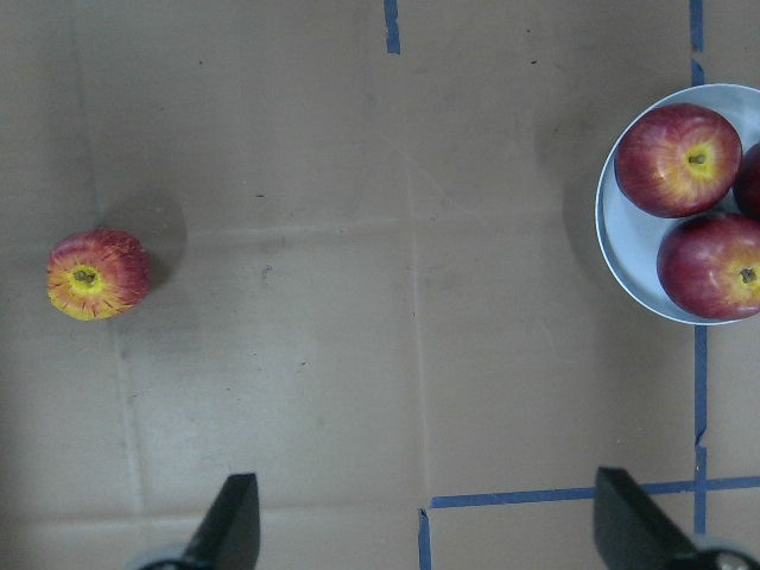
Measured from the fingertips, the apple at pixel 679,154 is 31.1 centimetres away.
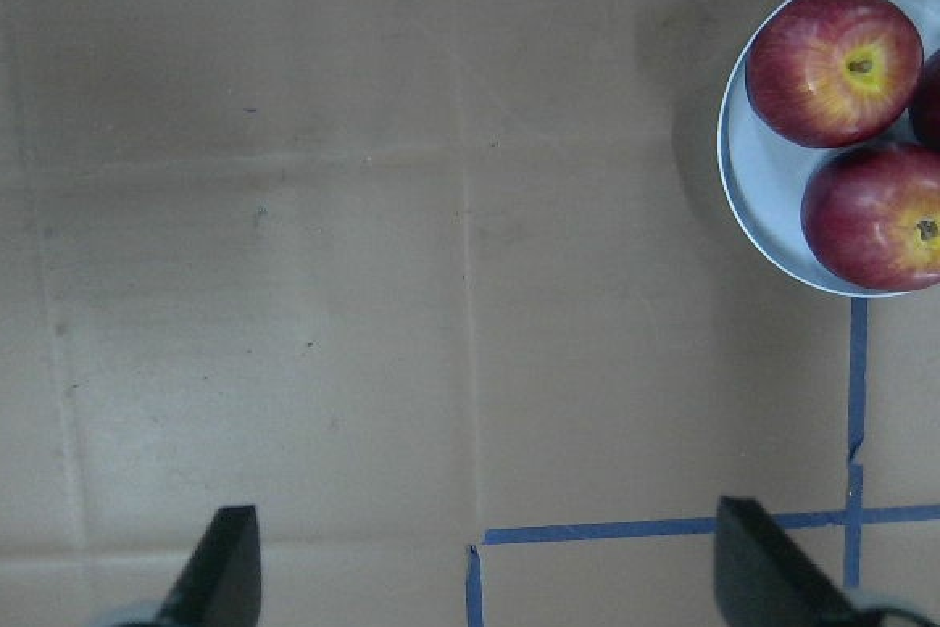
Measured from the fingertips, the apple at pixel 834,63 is 30.3 centimetres away.
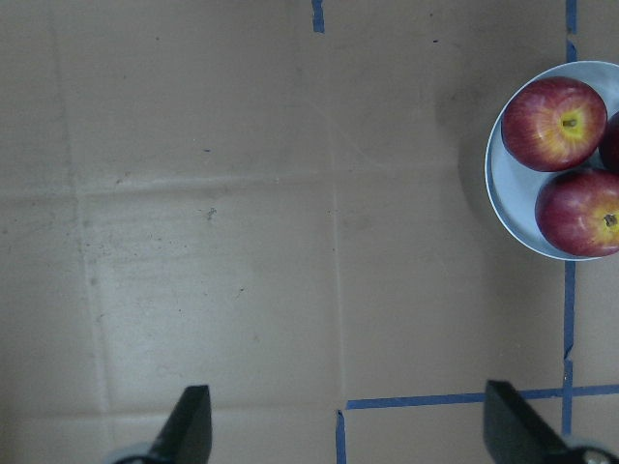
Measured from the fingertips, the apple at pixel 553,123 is 30.4 centimetres away.
